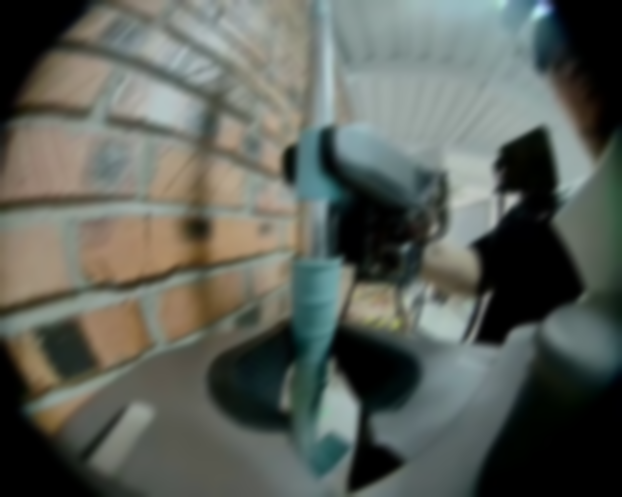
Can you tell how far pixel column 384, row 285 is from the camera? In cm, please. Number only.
129.2
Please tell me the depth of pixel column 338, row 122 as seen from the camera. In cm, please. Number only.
58.0
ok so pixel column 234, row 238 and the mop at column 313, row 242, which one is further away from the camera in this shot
pixel column 234, row 238
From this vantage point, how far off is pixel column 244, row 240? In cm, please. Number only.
17.6
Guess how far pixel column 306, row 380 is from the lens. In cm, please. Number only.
8.4
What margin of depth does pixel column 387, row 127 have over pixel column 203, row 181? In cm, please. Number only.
177.3
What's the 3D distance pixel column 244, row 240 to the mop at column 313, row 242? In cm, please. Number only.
13.4
